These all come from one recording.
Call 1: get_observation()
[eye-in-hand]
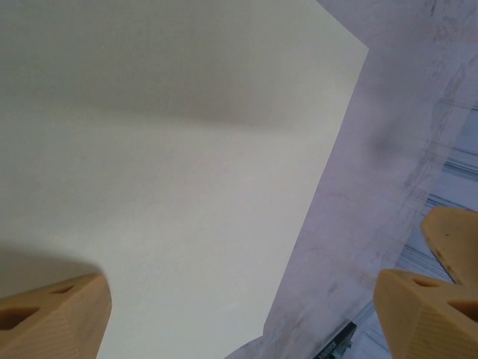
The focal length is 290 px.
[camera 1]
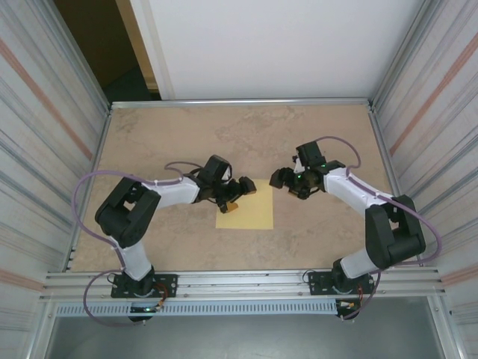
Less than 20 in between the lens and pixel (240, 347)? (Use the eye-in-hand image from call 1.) yes
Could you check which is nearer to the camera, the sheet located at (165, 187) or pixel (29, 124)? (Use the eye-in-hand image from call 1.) pixel (29, 124)
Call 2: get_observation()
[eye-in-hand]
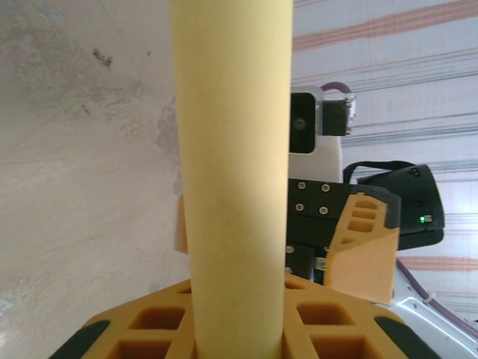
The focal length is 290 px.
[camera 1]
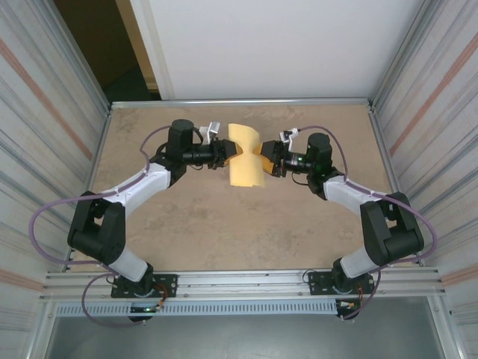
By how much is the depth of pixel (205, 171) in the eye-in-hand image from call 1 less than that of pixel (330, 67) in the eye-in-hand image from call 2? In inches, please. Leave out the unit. 20.0
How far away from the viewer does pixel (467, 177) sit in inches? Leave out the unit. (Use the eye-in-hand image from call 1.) 20.1
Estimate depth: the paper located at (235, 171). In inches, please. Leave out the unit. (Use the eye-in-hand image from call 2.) 1.7
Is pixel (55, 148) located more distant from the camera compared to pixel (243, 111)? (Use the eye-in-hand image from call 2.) yes
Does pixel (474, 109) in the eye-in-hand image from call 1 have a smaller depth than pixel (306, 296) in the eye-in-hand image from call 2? no
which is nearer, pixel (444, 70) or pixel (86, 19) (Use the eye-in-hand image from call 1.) pixel (86, 19)
